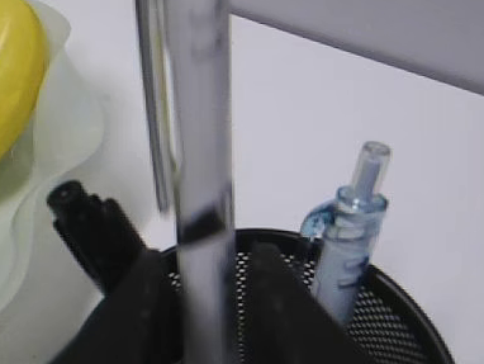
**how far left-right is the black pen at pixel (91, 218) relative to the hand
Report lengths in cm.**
left by 2.3

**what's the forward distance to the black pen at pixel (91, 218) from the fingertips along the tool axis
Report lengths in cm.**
1.2

